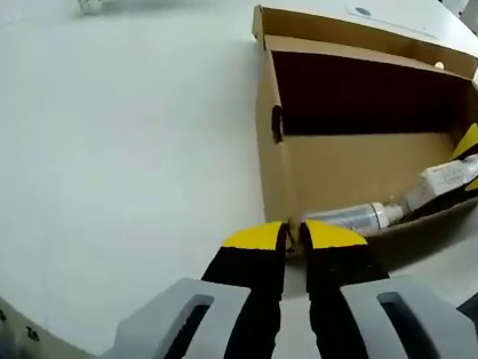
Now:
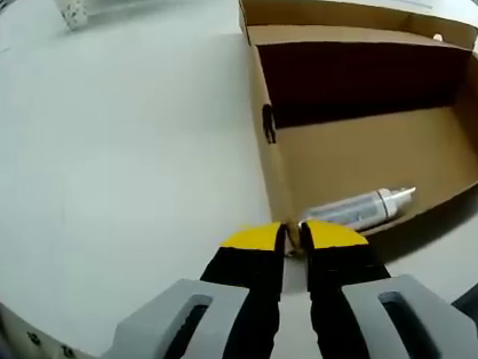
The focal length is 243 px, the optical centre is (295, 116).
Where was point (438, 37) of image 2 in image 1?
[440, 64]
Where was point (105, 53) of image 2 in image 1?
[116, 41]
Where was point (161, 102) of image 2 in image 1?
[167, 96]
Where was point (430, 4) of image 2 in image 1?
[435, 34]
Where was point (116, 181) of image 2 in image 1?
[112, 166]
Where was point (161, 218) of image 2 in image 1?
[154, 210]
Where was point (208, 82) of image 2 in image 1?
[216, 84]
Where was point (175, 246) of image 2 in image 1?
[165, 239]
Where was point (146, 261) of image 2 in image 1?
[134, 250]
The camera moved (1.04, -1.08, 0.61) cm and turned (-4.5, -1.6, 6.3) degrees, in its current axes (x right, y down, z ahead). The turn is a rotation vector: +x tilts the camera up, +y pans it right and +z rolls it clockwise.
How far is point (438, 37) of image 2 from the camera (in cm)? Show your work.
Match in image 1: (440, 64)
Lens distortion: too large to triangulate
Depth by eye ≈ 32.0 cm
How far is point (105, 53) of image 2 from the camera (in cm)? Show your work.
Match in image 1: (116, 41)
Lens distortion: too large to triangulate
Depth by eye ≈ 28.8 cm
